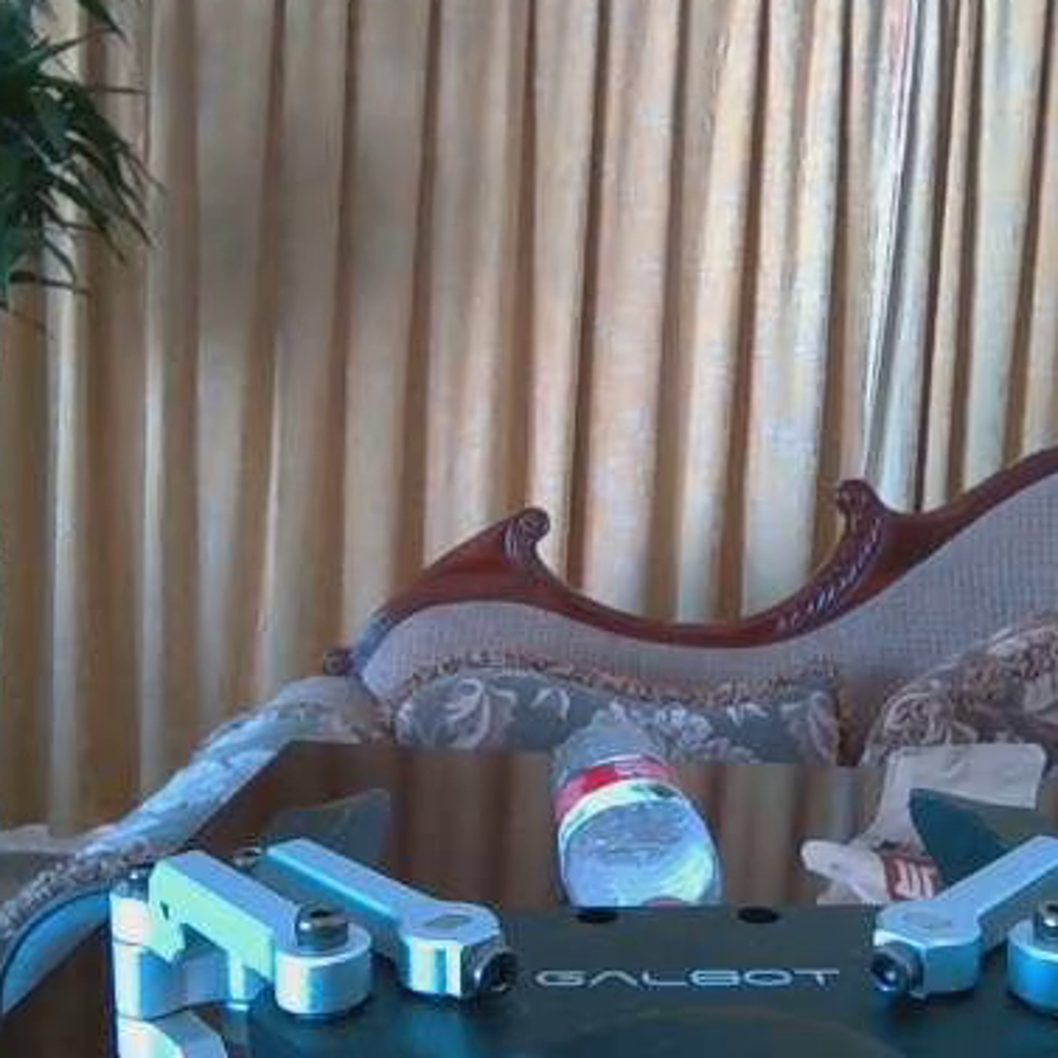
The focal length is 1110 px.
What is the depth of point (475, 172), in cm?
236.0
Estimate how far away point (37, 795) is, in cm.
247.6
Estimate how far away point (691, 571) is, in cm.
245.7
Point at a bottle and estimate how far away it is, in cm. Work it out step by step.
Location: (630, 826)
Opposite edges: (553, 815), (693, 806)
Size in the image = sqrt((693 - 553)^2 + (815 - 806)^2) = 140 px
Real size: about 6.4 cm
Distance from the camera = focal length * real size / size in the image = 1110 * 6.4 / 140 = 50.7 cm
